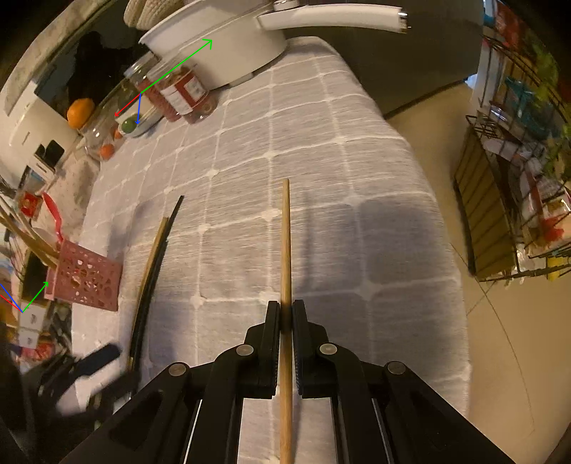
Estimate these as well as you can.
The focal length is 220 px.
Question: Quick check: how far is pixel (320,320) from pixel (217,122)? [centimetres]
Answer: 28.2 cm

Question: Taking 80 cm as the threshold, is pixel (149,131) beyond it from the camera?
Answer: no

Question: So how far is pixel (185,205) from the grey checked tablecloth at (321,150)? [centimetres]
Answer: 15.7 cm

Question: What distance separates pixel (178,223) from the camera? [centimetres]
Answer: 22.0 cm

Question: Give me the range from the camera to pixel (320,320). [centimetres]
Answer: 14.4 cm

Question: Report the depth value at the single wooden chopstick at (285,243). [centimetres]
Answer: 13.8 cm

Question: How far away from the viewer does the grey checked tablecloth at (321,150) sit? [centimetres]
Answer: 18.8 cm

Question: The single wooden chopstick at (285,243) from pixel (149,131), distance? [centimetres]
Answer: 41.8 cm

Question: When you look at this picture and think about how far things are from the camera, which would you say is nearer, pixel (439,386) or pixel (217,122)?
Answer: pixel (439,386)

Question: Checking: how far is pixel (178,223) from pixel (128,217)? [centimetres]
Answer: 12.5 cm

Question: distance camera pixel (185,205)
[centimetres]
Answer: 22.5 cm

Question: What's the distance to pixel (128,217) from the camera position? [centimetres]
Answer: 26.3 cm

